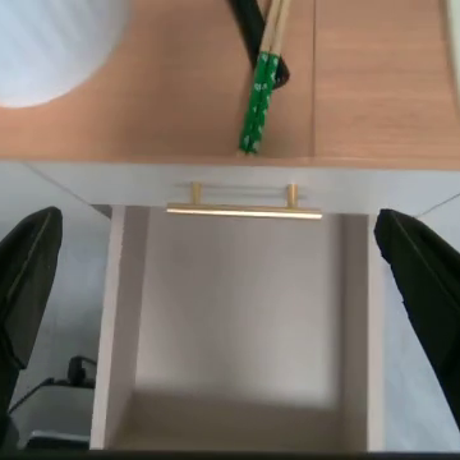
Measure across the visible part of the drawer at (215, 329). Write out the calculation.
Physical span: about 35.2 cm
Edges: (101, 327), (382, 333)
Span in pixels = sqrt((382 - 101)^2 + (333 - 327)^2) = 281 px
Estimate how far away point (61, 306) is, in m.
1.108
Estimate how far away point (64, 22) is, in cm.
25.1
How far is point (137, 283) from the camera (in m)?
0.649
